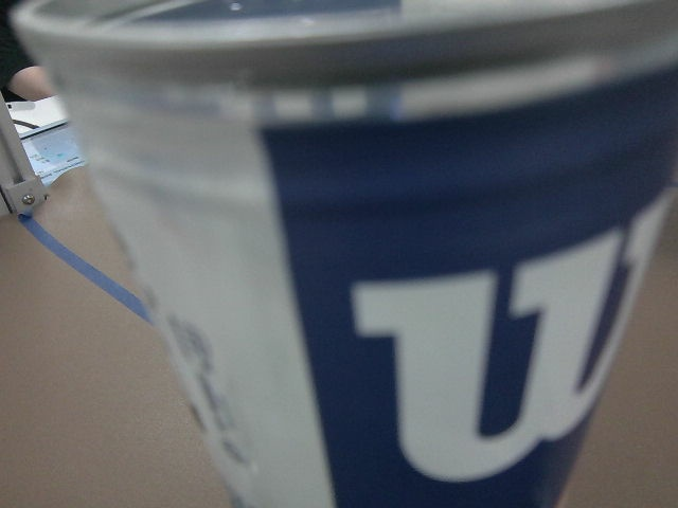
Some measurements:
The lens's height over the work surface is 8.7 inches.
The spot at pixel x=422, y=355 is 3.8 inches above the work surface.
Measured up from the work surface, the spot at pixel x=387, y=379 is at 3.6 inches.
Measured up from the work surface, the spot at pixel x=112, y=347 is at 0.0 inches.
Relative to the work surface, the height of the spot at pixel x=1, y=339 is 0.0 inches.
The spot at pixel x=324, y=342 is 4.0 inches above the work surface.
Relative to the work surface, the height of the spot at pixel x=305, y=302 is 4.4 inches.
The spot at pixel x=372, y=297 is 4.5 inches above the work surface.
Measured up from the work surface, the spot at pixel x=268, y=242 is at 5.0 inches.
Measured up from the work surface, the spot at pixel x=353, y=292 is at 4.5 inches.
